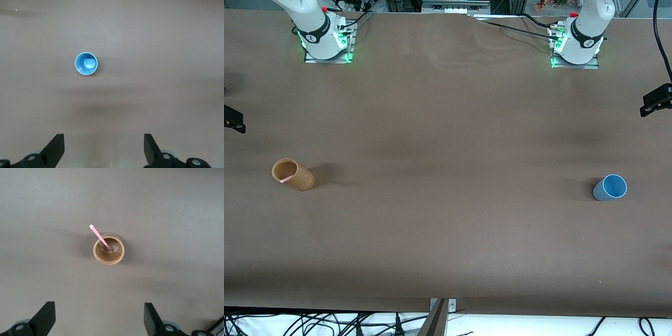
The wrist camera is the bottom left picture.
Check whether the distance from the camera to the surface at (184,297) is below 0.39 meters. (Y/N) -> N
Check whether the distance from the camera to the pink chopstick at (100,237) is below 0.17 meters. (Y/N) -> N
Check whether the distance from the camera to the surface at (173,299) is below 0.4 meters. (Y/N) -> N
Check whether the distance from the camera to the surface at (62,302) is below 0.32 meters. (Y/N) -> N
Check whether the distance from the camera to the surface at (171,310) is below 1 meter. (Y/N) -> Y
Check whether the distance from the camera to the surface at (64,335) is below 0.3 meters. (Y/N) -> N
